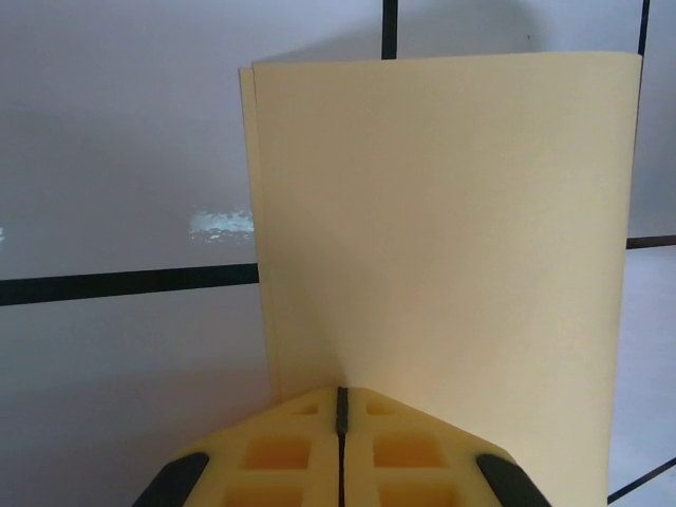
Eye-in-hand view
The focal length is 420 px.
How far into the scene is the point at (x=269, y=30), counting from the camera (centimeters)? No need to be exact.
8 centimeters
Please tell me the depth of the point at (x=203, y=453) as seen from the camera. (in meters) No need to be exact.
0.06 meters
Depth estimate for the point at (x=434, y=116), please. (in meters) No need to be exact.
0.08 meters
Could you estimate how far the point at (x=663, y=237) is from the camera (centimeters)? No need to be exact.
16 centimeters
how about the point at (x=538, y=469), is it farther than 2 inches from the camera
Yes
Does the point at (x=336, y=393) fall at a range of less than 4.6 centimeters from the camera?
No
